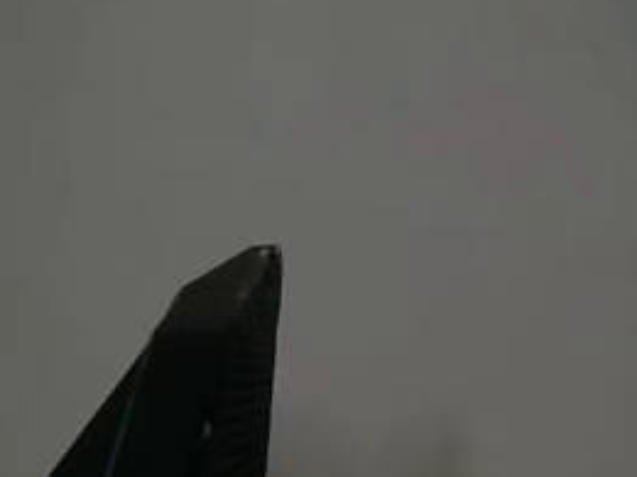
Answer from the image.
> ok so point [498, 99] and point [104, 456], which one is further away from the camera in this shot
point [498, 99]
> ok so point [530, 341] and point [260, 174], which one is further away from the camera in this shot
point [260, 174]
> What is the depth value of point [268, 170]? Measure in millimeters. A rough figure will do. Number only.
351
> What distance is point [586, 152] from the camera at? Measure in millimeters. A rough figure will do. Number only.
333
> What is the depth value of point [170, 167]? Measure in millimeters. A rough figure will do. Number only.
359
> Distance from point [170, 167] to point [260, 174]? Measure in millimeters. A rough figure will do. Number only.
34
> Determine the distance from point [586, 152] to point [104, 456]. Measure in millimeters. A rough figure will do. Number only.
278
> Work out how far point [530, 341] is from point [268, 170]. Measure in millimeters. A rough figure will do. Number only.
110
